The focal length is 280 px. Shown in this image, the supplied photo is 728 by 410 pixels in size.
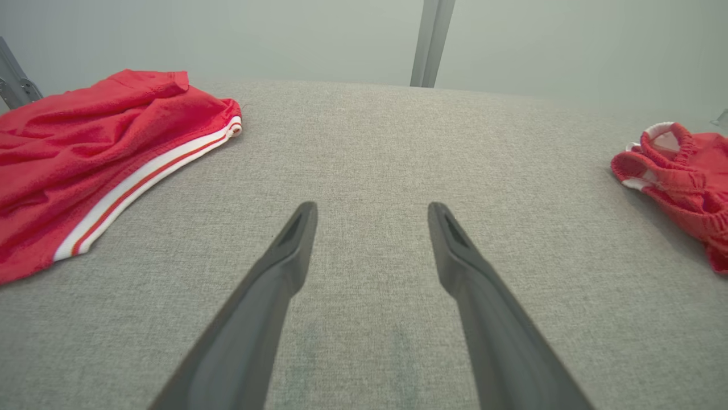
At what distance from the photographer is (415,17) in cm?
57.8

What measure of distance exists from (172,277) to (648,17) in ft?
3.386

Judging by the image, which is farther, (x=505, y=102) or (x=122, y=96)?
(x=505, y=102)

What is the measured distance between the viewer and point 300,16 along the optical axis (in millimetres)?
555

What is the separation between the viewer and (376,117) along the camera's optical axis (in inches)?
11.71

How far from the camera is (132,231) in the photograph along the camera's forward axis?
0.173 m

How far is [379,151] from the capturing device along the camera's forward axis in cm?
25.0

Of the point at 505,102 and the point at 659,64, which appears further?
the point at 659,64

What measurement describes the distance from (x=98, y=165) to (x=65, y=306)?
0.081 m

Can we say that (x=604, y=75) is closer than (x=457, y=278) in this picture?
No

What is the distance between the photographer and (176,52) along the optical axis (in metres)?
0.575

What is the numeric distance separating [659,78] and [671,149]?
84.1cm

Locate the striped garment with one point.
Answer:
(86,148)

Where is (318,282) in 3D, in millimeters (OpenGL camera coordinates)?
(-26, -47, -161)

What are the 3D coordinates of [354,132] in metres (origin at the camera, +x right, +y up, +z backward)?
(-0.008, 0.065, -0.271)

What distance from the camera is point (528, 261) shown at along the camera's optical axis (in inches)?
7.09

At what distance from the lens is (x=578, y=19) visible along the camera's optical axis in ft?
1.993

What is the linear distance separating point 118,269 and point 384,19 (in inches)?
24.46
